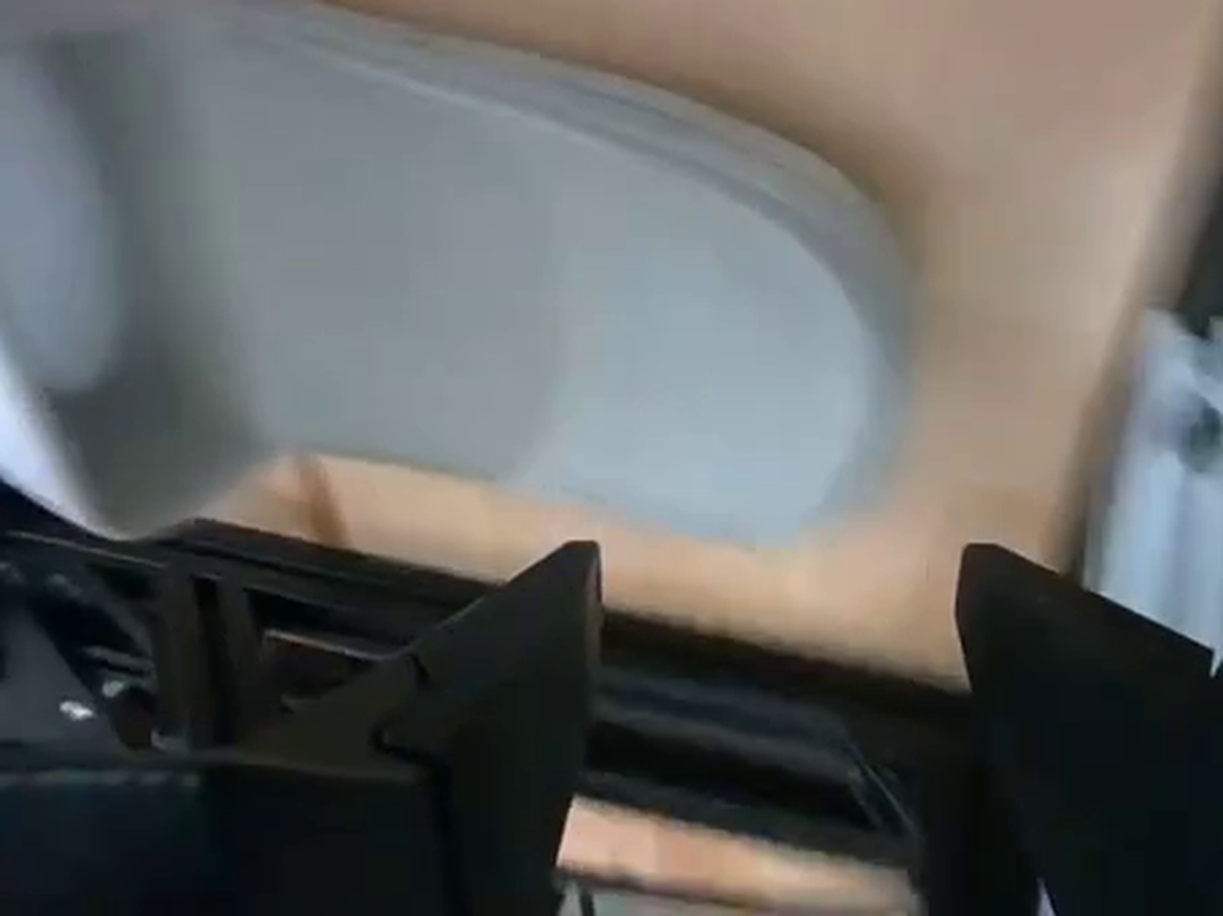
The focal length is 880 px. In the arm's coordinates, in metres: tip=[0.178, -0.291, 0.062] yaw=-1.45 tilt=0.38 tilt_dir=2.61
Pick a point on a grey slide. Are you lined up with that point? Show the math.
Grey slide: pixel (471, 293)
Where the gripper would land: (855, 343)
Gap right in the image: about -0.072 m
Gap up in the image: about 0.005 m
Image right, in the arm's axes = (cos(yaw), sin(yaw)) = (cos(-1.45), sin(-1.45)) = (0.121, -0.993)
Image up, in the arm's axes = (-sin(yaw), cos(yaw)) = (0.993, 0.121)
Move = gap right * image right + gap up * image up = -0.072 * (0.121, -0.993) + 0.005 * (0.993, 0.121) = (-0.004, 0.072) m
Goal = tip + move = (0.178, -0.291) + (-0.004, 0.072) = (0.174, -0.219) m
Length of the move = sqrt((-0.004)^2 + 0.072^2) = 0.072 m
Lined up (within 0.02 m)? 0.072 >= 0.02, so no
